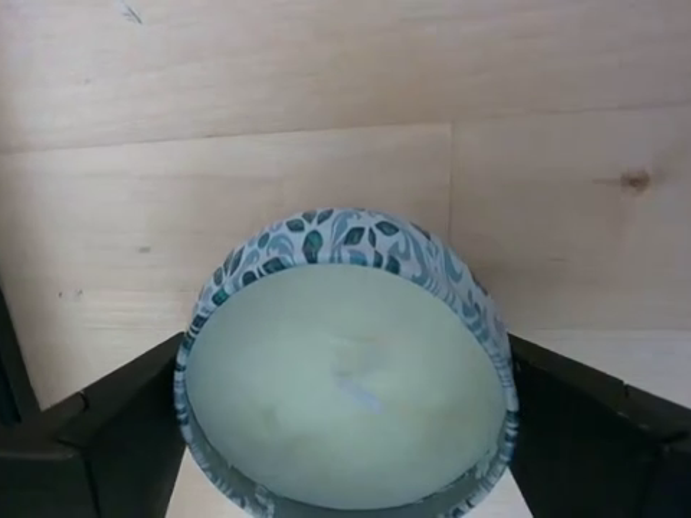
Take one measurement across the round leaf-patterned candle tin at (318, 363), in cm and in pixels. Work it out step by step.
Real size ≈ 5.8 cm
Edges: (176, 363), (510, 363)
Size in the image = 510 − 176 = 334 px
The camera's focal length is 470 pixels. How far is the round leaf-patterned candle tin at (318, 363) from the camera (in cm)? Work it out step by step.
Depth = focal length × real size / size in the image = 470 × 5.8 / 334 = 8.2 cm
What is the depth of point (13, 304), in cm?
11.9
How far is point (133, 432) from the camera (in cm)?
7.2
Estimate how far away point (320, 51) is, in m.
0.081
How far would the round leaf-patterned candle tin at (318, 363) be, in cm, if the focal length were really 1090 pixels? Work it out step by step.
Depth = focal length × real size / size in the image = 1090 × 5.8 / 334 = 18.9 cm
